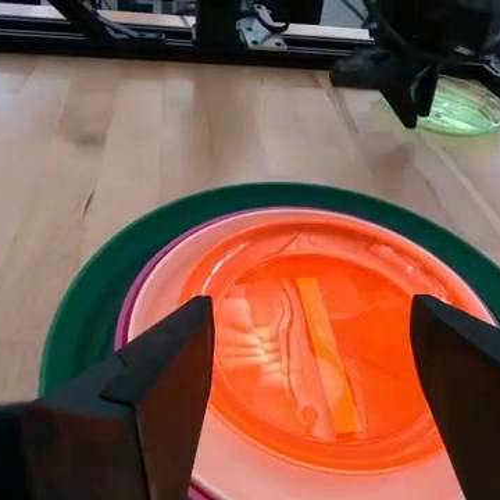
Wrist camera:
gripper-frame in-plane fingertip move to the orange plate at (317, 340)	14 mm to the right, then 72 mm down.
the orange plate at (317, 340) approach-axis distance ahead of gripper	111 mm.
